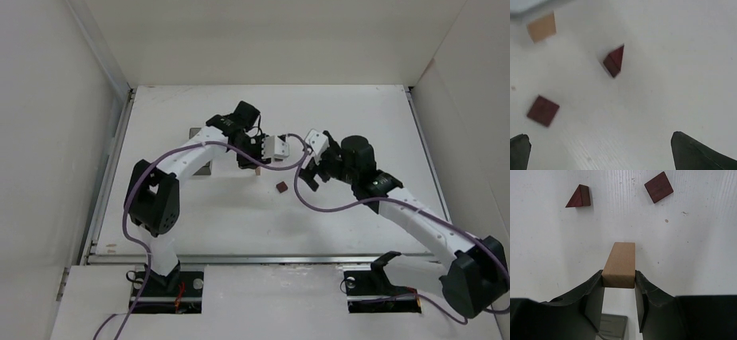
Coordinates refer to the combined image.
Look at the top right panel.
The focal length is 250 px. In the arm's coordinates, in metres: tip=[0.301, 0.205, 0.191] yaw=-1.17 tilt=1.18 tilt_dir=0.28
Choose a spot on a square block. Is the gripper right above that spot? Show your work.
Square block: pixel (543, 110)
Going straight down, the gripper lands at: (566, 160)
Gap right in the picture ≈ -0.031 m
Gap up in the picture ≈ 0.057 m
Picture right, in the arm's axes = (cos(yaw), sin(yaw)) = (cos(-1.17), sin(-1.17)) = (0.390, -0.921)
Picture up, in the arm's axes = (-sin(yaw), cos(yaw)) = (0.921, 0.390)
Move = gap right × picture right + gap up × picture up = -0.031 × (0.390, -0.921) + 0.057 × (0.921, 0.390) = (0.040, 0.051) m
Target = tip + move = (0.301, 0.205) + (0.040, 0.051) = (0.341, 0.256) m
Length of the move = √(0.040² + 0.051²) = 0.065 m
Lined up (within 0.02 m)? 0.065 ≥ 0.02, so no
